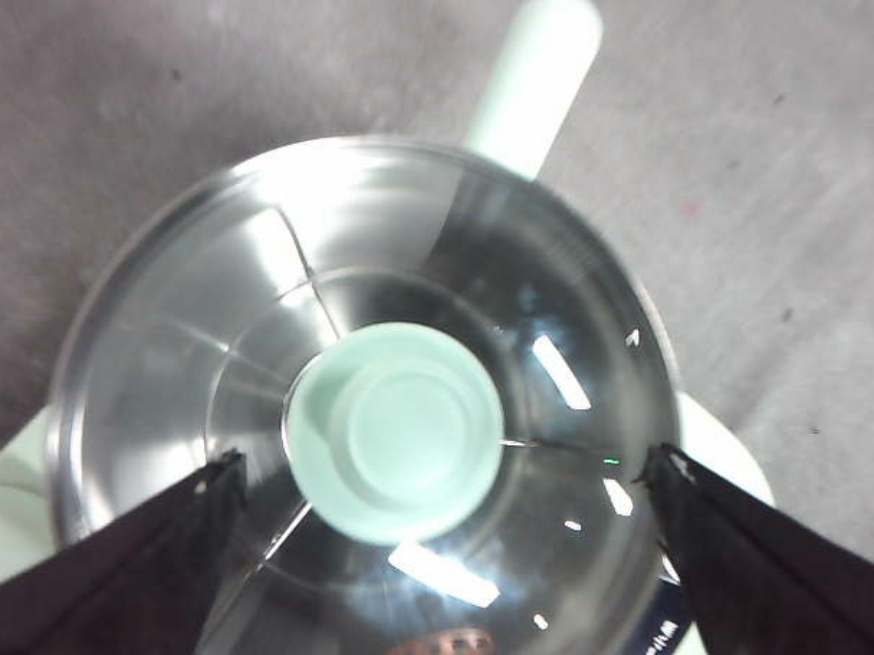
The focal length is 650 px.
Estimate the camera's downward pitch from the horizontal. 78 degrees
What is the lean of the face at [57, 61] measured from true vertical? 90 degrees
